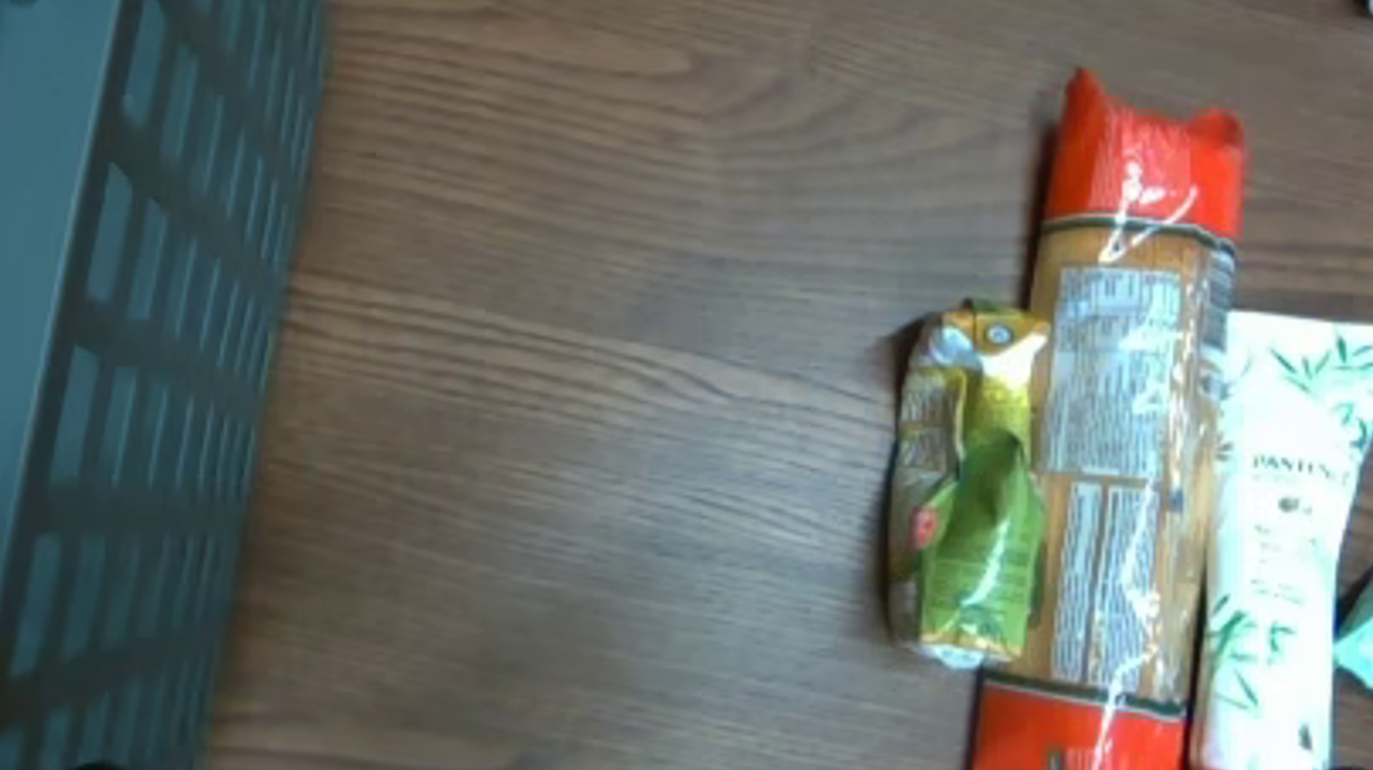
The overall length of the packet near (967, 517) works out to 128 mm.
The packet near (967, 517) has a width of 54 mm.
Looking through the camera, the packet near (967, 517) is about 391 mm away.
